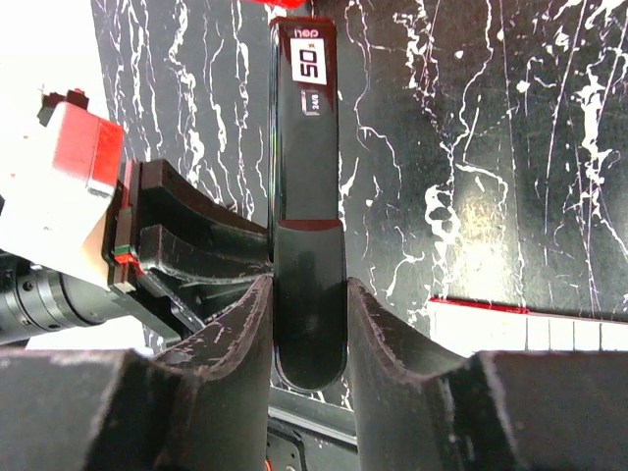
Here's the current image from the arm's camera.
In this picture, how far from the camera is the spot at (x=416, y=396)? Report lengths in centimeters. 4.8 centimetres
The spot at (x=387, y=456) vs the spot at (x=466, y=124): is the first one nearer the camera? Yep
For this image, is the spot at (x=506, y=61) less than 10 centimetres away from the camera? Nope
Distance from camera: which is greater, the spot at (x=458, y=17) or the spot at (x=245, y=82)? The spot at (x=245, y=82)
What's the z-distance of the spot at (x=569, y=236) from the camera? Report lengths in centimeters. 23.3 centimetres
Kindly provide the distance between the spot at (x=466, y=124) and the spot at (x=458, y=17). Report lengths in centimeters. 7.1 centimetres
